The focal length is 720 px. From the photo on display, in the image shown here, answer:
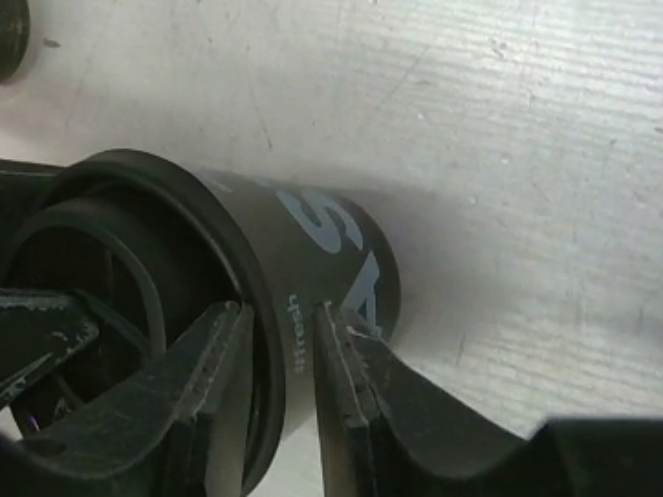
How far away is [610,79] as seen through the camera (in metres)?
0.196

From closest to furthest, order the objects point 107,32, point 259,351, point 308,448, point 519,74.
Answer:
1. point 259,351
2. point 519,74
3. point 308,448
4. point 107,32

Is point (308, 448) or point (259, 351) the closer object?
point (259, 351)

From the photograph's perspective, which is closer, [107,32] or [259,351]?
[259,351]

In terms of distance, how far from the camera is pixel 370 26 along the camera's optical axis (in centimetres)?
23.0

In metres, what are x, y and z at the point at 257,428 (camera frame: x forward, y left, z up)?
(0.157, 0.016, -0.038)

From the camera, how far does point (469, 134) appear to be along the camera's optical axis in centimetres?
21.8

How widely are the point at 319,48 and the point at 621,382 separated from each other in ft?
0.452

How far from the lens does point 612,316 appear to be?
204 millimetres

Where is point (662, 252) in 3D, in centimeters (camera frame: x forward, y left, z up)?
(19.5, -8.7, -0.1)

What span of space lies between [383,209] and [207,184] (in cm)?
8.6

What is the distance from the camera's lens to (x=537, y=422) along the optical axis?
21.8 cm

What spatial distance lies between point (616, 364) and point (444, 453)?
0.147 metres

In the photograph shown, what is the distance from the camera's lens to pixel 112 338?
0.161m

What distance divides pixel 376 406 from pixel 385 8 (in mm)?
167

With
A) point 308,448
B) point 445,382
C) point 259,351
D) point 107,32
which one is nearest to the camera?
point 259,351

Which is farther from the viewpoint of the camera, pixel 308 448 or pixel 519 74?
pixel 308 448

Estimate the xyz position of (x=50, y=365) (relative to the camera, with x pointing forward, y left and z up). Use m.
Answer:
(0.165, 0.065, -0.027)

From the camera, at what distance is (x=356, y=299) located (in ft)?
0.643

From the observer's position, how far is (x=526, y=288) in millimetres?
215

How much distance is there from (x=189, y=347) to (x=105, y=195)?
0.064m

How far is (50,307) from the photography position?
0.513 ft

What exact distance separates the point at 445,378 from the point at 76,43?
0.208 m
